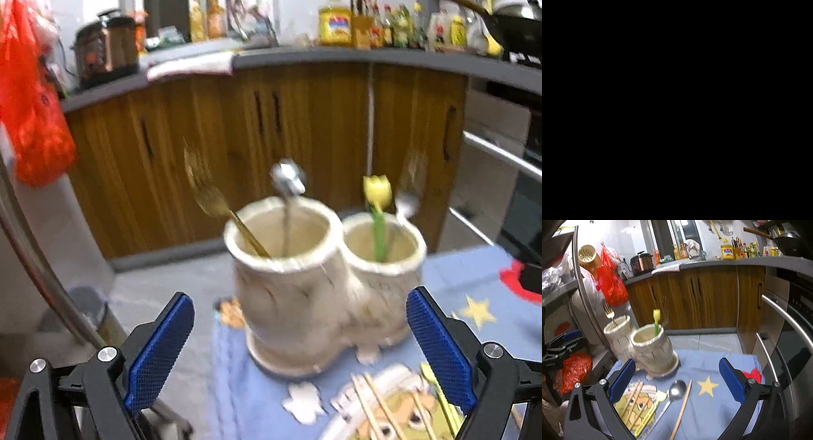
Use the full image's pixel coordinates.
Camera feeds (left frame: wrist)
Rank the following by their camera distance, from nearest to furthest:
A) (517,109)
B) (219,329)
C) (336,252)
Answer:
(336,252) < (219,329) < (517,109)

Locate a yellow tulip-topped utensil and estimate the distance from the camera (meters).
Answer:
(377,193), 0.256 meters

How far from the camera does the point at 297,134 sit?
3.314 feet

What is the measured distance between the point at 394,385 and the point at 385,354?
38mm

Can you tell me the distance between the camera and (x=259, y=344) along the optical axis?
270 mm

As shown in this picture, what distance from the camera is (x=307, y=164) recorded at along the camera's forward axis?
3.559ft

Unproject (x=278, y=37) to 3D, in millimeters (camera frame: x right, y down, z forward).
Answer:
(13, -891, 1187)

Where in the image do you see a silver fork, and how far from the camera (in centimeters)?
(409,197), 24.6 centimeters

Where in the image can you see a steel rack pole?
[2, 188]

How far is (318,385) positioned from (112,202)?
1028 mm

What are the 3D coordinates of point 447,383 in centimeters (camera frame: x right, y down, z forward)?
(5.2, 5.1, 6.4)

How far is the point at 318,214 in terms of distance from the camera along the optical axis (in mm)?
223

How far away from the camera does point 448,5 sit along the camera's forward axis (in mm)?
887

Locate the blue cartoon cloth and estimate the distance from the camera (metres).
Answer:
[527,327], 0.223 metres

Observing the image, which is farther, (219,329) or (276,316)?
(219,329)

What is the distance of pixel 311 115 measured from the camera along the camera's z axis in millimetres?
981

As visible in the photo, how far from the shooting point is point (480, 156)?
528 mm

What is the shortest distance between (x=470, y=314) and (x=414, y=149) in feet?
2.18

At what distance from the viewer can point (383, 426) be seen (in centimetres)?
19.2

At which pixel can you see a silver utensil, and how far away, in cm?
(287, 183), 23.5 cm

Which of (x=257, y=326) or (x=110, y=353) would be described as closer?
(x=110, y=353)

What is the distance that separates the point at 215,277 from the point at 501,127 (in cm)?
108.0

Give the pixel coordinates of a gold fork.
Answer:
[209, 197]
